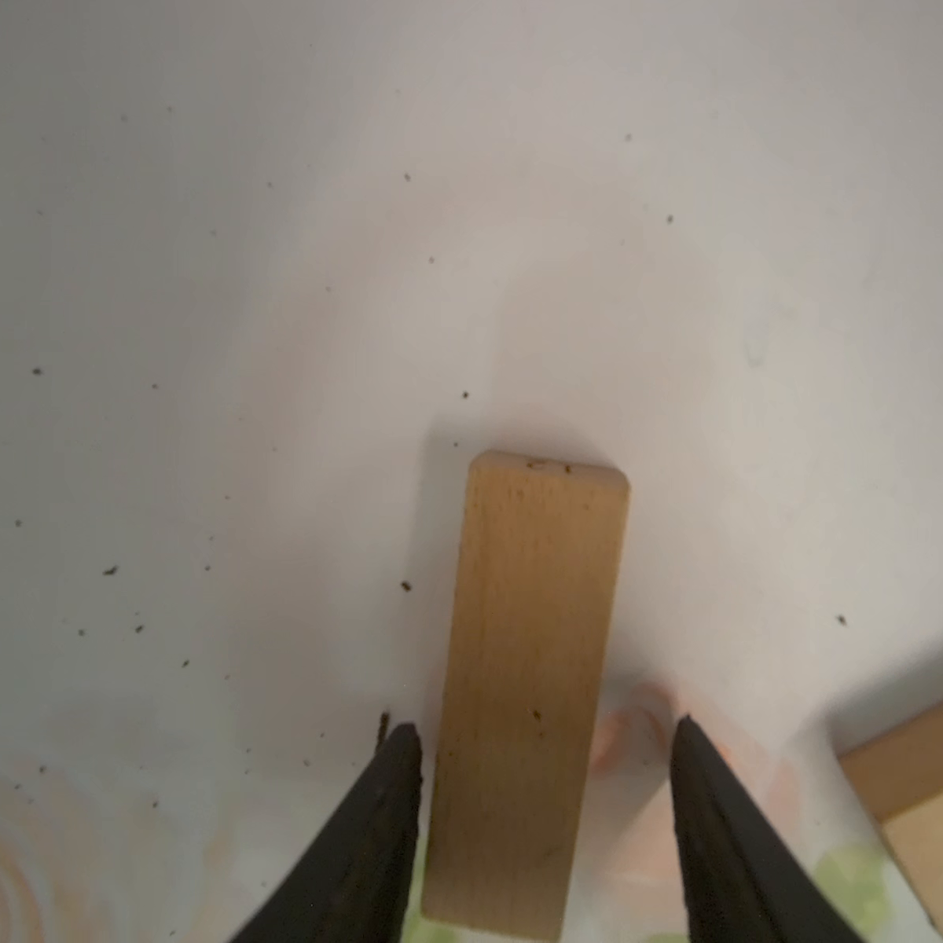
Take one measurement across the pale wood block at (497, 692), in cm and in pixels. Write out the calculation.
Actual span ≈ 2.5 cm
Opposite edges: (444, 684), (596, 707)
Apparent span = sqrt((596 - 444)^2 + (707 - 684)^2) = 154 px
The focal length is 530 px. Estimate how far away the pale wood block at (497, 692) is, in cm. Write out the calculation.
Depth = focal length * actual span / apparent span = 530 * 2.5 / 154 = 8.6 cm
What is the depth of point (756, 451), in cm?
9.2
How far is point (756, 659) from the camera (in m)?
0.10
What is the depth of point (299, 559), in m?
0.10
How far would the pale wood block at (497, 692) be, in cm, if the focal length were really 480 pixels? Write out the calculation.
Depth = focal length * actual span / apparent span = 480 * 2.5 / 154 = 7.8 cm
